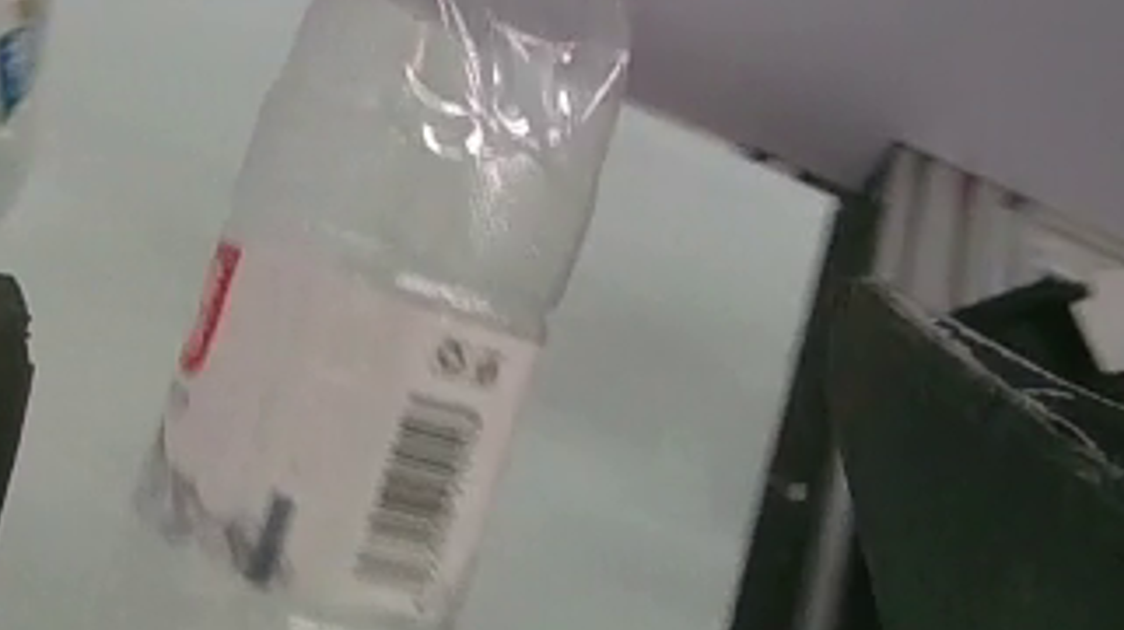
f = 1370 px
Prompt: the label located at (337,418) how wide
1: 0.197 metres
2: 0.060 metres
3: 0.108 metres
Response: 2

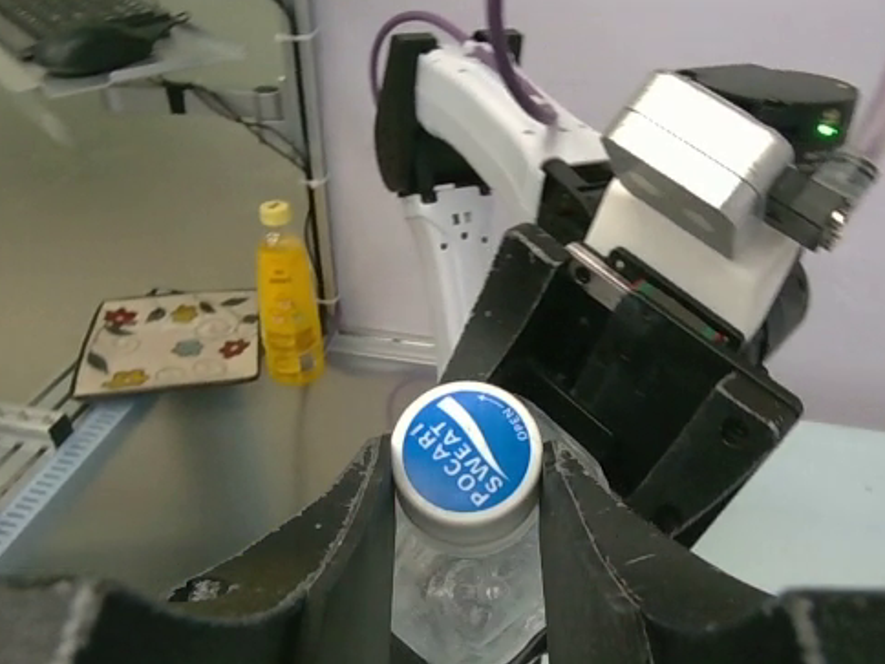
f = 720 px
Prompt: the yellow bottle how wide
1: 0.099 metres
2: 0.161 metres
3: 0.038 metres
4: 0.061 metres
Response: 4

